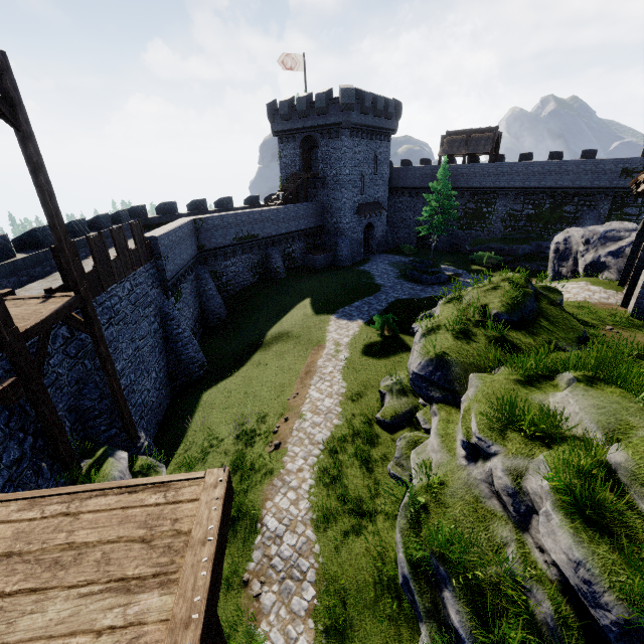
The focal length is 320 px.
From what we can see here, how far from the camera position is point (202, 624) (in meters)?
3.00

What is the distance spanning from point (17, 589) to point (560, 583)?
22.6 feet

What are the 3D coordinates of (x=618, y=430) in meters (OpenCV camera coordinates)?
(4.99, 1.82, 5.43)

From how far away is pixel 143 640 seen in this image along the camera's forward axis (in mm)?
2908

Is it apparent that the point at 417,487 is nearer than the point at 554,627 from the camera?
No

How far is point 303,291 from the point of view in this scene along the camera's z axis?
29391mm

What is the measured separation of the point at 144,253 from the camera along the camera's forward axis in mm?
17094

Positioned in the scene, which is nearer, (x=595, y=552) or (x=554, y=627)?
(x=595, y=552)

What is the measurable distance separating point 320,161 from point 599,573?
123 ft

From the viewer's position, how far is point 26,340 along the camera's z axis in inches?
303

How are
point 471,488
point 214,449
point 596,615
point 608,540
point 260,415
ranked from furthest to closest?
point 260,415
point 214,449
point 471,488
point 608,540
point 596,615

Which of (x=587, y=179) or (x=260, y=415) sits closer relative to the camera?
(x=260, y=415)

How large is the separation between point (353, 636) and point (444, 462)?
446 centimetres

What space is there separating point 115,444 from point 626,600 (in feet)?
45.3

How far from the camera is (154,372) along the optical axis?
56.9ft

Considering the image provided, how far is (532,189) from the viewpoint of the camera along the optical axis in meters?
35.7

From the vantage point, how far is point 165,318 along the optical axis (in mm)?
18797

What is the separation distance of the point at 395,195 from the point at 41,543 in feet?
160

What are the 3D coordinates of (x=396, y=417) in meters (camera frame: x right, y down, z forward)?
(3.02, 3.83, 12.98)

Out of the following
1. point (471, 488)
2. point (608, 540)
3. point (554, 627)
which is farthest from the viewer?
point (471, 488)

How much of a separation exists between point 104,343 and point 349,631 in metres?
10.7

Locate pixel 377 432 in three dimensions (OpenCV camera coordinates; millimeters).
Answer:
(2219, 4379, 12797)

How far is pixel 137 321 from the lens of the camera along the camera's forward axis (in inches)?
623
